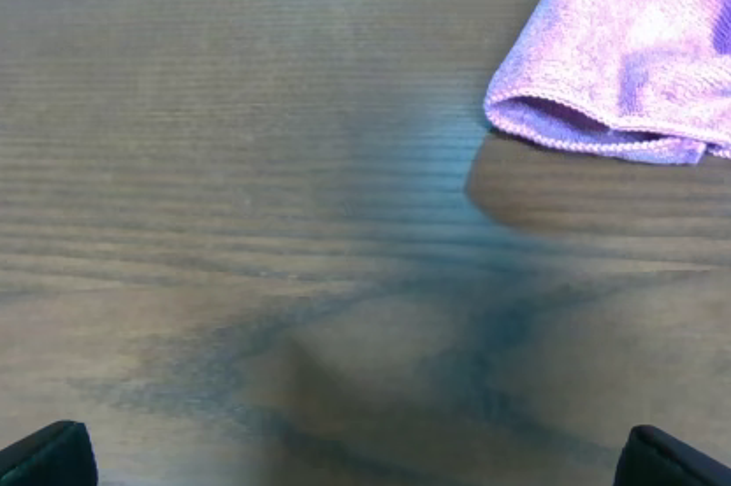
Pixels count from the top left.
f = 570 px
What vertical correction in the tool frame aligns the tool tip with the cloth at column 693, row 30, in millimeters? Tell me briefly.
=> Move 52 mm up.
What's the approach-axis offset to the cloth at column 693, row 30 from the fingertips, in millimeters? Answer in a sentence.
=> The approach-axis offset between the TCP and the cloth at column 693, row 30 is 176 mm.
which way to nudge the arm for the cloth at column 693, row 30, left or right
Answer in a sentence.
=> Measured against the claw, the cloth at column 693, row 30 lies right.
